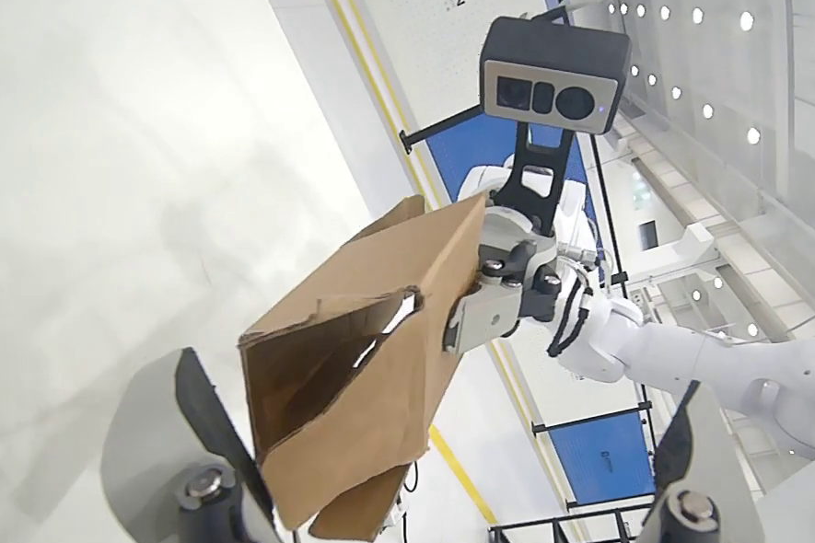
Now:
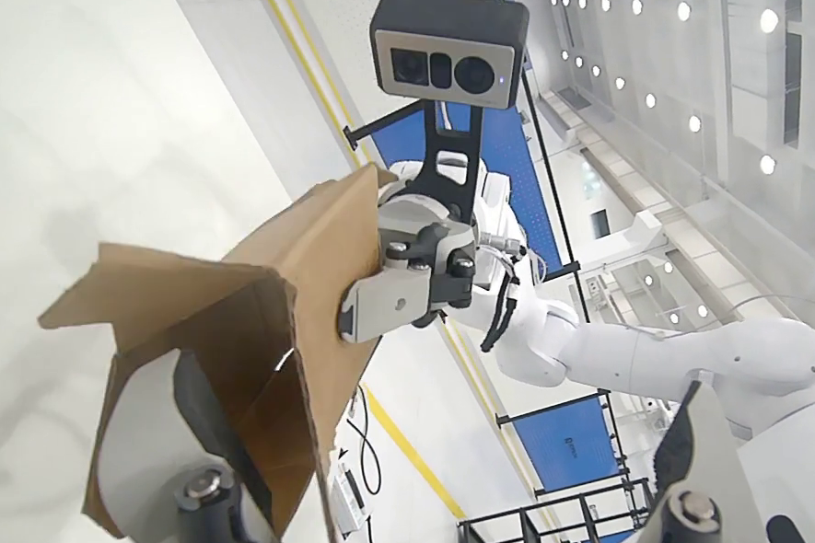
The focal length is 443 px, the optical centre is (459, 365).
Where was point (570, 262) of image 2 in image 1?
[618, 273]
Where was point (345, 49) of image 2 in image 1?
[406, 55]
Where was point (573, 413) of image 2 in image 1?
[611, 426]
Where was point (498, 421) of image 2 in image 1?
[534, 429]
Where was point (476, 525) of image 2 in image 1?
[507, 532]
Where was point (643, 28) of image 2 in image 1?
[703, 37]
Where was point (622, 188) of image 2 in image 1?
[674, 199]
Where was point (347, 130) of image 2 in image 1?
[403, 134]
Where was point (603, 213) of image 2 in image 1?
[652, 224]
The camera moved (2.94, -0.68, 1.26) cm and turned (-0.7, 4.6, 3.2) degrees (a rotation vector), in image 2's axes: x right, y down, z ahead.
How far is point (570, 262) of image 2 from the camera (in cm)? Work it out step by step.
Match in image 1: (618, 273)
Lens distortion: small
Corrected for the turn = (618, 273) rotated by (0.7, -4.6, -3.2) degrees = (574, 262)
Parallax in x = 574 − 570 = 4 px, too small to triangulate
Depth by eye ≈ 332.2 cm
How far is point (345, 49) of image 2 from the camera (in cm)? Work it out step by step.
Match in image 1: (406, 55)
Lens distortion: too large to triangulate
Depth by eye ≈ 247.9 cm
